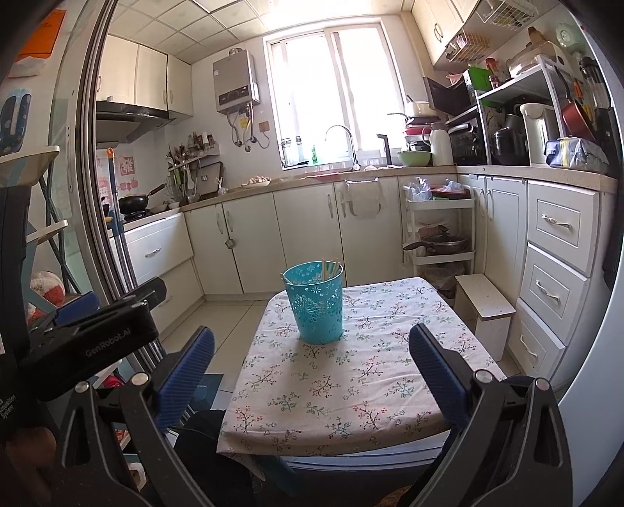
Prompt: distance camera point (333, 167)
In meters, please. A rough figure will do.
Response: 1.8

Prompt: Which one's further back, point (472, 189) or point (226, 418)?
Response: point (472, 189)

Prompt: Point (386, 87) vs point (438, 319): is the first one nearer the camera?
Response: no

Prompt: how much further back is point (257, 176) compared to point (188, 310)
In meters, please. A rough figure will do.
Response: 0.3

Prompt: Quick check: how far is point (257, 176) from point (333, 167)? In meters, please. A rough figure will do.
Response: 0.6

